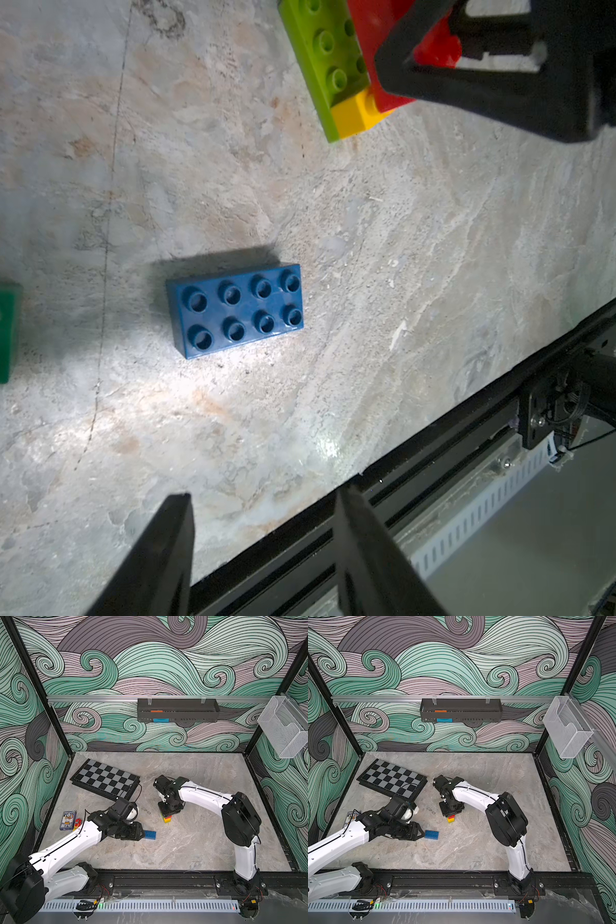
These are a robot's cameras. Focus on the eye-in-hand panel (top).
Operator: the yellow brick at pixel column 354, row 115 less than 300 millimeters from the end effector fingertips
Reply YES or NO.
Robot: YES.
